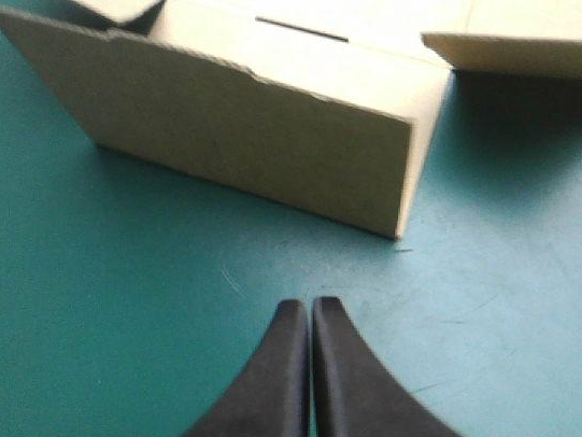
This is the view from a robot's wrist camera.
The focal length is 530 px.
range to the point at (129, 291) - 0.275 m
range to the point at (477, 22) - 0.296 m
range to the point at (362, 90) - 0.293 m
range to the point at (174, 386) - 0.256 m
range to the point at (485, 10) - 0.297 m
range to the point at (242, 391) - 0.082 m
